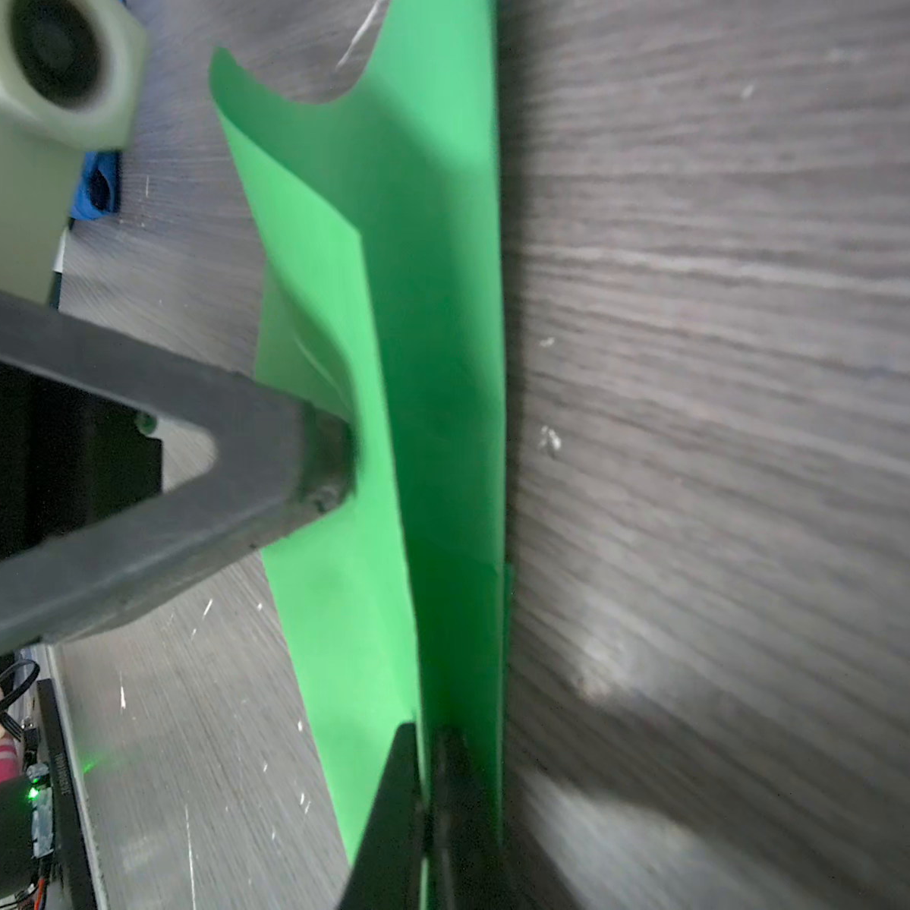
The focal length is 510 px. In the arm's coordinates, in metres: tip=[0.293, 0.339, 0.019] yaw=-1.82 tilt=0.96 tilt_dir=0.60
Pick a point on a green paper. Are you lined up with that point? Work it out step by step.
Green paper: pixel (365, 595)
Going straight down, the gripper lands at: (450, 746)
Offset right in the image ~ -0.021 m
Offset up in the image ~ 0.025 m
Image right, in the arm's axes = (cos(yaw), sin(yaw)) = (cos(-1.82), sin(-1.82)) = (-0.247, -0.969)
Image up, in the arm's axes = (-sin(yaw), cos(yaw)) = (0.969, -0.247)
Move = offset right * image right + offset up * image up = -0.021 * (-0.247, -0.969) + 0.025 * (0.969, -0.247) = (0.029, 0.014) m
Target = tip + move = (0.293, 0.339) + (0.029, 0.014) = (0.322, 0.353) m
Length of the move = sqrt(0.029**2 + 0.014**2) = 0.032 m
Lined up (within 0.02 m)? 0.032 >= 0.02, so no
